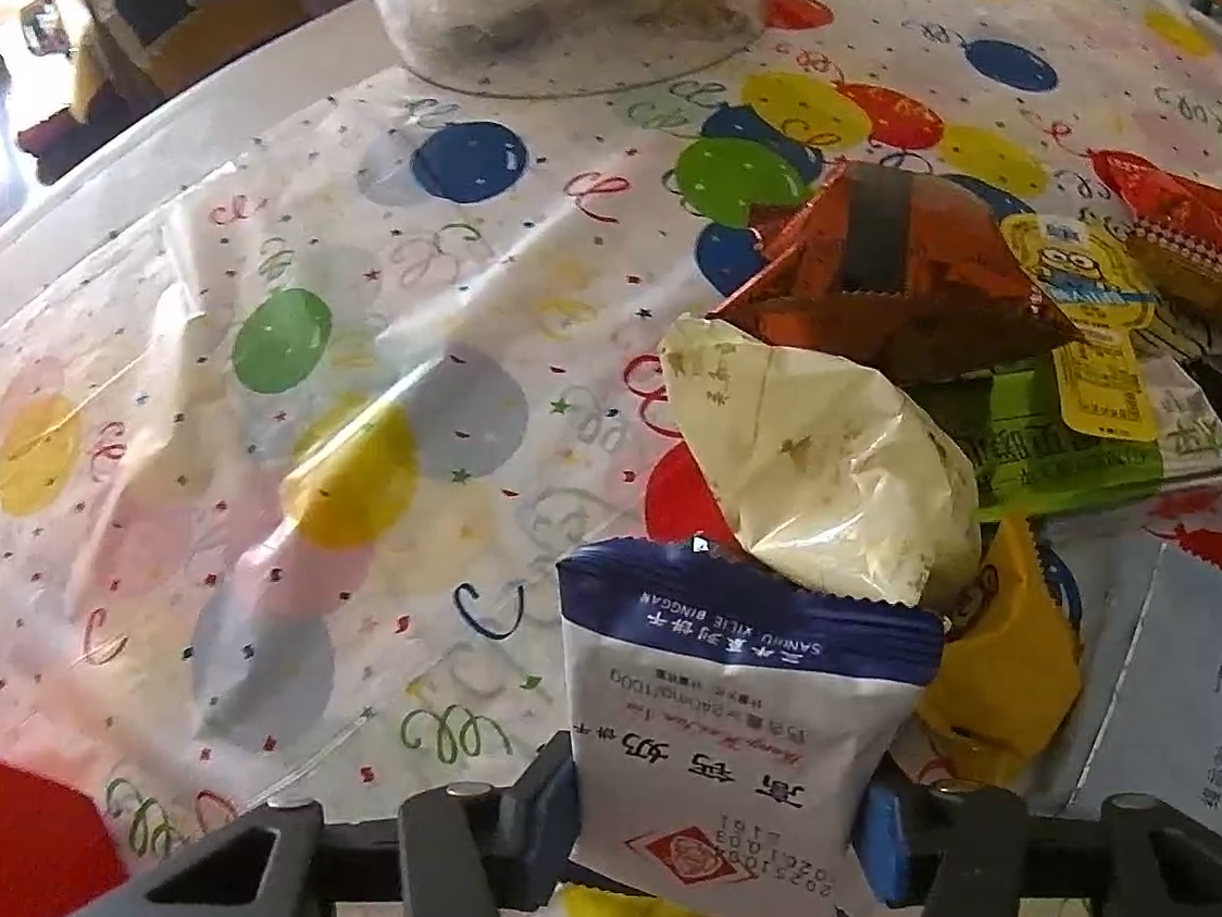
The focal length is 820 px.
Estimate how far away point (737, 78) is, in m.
0.292
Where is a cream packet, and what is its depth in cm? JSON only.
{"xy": [830, 473], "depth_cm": 15.6}
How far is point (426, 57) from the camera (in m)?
0.288
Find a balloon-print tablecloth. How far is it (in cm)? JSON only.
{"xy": [308, 397], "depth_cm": 22.1}
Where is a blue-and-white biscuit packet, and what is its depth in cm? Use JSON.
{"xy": [732, 713], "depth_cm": 12.3}
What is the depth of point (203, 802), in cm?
16.9
